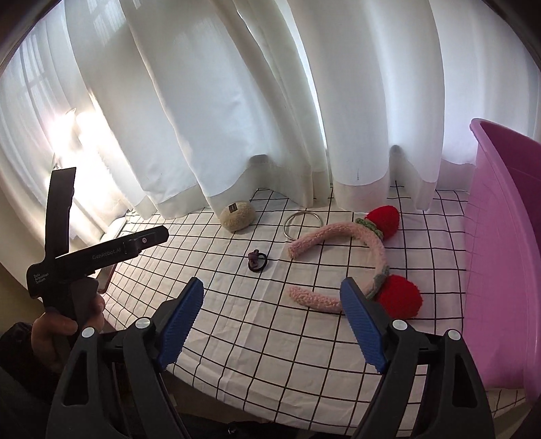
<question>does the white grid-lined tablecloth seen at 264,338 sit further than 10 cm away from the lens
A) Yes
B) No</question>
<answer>A</answer>
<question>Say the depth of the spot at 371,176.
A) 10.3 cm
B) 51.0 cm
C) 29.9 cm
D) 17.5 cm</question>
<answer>C</answer>
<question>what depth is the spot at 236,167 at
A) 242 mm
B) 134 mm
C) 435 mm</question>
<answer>C</answer>
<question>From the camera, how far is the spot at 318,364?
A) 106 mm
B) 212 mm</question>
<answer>B</answer>
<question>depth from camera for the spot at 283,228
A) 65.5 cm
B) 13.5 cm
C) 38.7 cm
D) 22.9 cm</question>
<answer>C</answer>
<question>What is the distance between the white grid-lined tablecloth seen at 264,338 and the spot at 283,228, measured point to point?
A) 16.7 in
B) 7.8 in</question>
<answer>B</answer>
